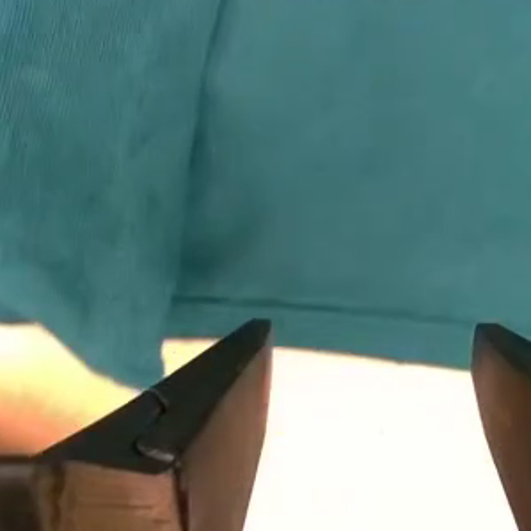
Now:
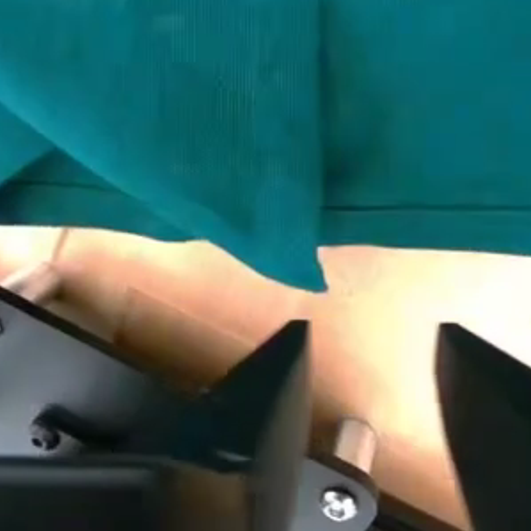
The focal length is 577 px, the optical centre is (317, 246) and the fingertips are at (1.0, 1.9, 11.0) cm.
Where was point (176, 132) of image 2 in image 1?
[21, 189]
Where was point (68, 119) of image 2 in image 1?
out of view
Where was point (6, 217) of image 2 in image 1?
out of view
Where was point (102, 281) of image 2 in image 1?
out of view
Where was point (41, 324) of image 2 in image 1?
out of view
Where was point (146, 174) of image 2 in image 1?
out of view
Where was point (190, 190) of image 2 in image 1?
[26, 256]
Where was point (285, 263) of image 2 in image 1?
[123, 353]
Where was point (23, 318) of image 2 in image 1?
out of view
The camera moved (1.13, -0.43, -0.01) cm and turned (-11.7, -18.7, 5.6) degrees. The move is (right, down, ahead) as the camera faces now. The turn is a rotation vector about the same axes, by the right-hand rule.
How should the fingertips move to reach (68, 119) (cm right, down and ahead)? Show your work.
Match in image 1: out of view, so can't triangulate
Estimated depth ≈ 12.6 cm
Right of the camera = (x - centre x) × depth / focal length = (68 - 317) × 12.6 / 577 = -5.4 cm
Down from the camera = (y - centre y) × depth / focal length = (119 - 246) × 12.6 / 577 = -2.8 cm
From the fingertips = (right, down, depth) - fingertips = (-5.4, -2.8, 12.6) - (1.0, 1.9, 11.0) = (-6.4, -4.7, 1.6) cm
Between the fingers? no
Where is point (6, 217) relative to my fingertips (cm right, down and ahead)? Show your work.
Match in image 1: out of view, so can't triangulate
Estimated depth ≈ 15.7 cm
Right of the camera = (x - centre x) × depth / focal length = (6 - 317) × 15.7 / 577 = -8.5 cm
Down from the camera = (y - centre y) × depth / focal length = (217 - 246) × 15.7 / 577 = -0.8 cm
From the fingertips = (right, down, depth) - fingertips = (-8.5, -0.8, 15.7) - (1.0, 1.9, 11.0) = (-9.5, -2.7, 4.7) cm
Between the fingers? no
